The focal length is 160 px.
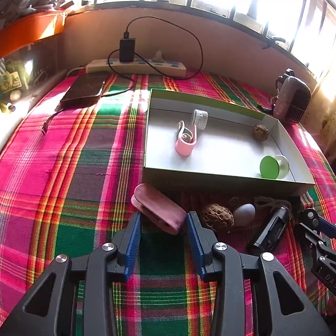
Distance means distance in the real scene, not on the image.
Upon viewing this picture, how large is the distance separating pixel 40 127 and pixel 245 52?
0.60 meters

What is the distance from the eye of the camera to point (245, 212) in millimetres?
126

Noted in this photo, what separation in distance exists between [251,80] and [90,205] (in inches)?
24.65

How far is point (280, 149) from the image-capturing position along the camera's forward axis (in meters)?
0.23

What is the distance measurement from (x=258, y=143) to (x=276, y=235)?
162mm

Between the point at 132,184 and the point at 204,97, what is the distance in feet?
0.55

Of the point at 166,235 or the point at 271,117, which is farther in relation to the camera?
the point at 271,117

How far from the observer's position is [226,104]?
0.23 m

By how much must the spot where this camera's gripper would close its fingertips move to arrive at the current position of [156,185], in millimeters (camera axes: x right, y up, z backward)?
(-6, 26, -9)

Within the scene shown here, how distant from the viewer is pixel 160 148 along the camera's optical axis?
183mm

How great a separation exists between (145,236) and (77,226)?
0.198 feet

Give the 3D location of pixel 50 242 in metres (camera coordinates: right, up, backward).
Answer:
(-0.102, -0.064, -0.099)

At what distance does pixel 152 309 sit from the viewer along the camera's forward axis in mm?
85

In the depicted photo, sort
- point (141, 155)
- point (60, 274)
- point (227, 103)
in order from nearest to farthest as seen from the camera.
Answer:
point (60, 274)
point (141, 155)
point (227, 103)

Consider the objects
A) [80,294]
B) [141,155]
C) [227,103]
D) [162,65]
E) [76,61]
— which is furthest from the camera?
[76,61]

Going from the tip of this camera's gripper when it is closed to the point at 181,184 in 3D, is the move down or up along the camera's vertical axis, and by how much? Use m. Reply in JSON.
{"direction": "up", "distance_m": 0.027}

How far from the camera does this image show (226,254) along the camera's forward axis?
0.07 meters

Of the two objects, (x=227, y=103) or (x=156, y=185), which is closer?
(x=156, y=185)

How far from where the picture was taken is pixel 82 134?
0.18m

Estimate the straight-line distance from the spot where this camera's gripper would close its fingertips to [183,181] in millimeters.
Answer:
35

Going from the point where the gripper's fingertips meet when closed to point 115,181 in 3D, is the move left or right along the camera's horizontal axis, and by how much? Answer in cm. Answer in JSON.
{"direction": "left", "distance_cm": 4.8}

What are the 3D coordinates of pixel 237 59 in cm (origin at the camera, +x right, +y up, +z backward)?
(23.8, 37.0, -41.2)

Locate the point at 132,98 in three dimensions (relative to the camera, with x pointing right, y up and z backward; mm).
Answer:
(-61, 119, -251)

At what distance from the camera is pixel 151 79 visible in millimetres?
321

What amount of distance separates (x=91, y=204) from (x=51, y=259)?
0.210 feet

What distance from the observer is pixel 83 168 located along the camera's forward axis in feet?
0.50
